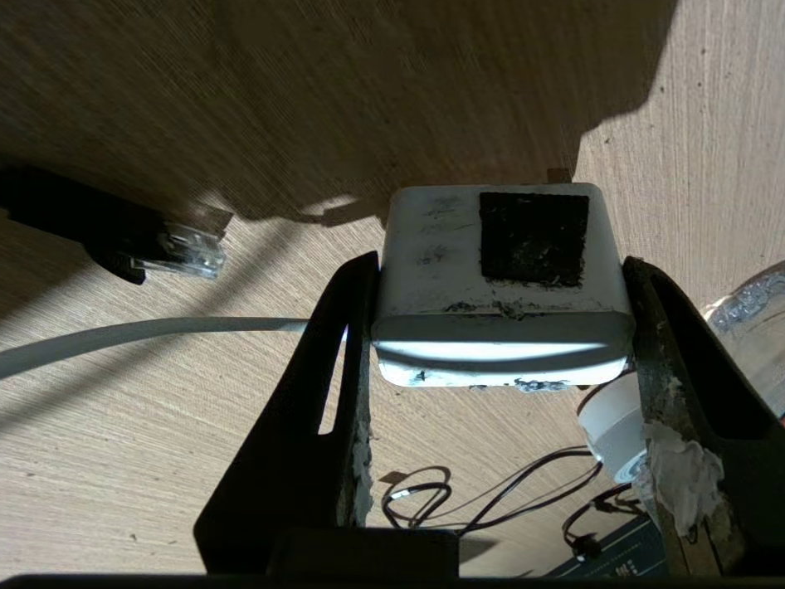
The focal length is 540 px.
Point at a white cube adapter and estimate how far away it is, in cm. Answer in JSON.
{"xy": [504, 308], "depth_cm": 11.5}
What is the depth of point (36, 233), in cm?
11.4
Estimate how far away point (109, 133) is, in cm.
10.4
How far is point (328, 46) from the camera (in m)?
0.109
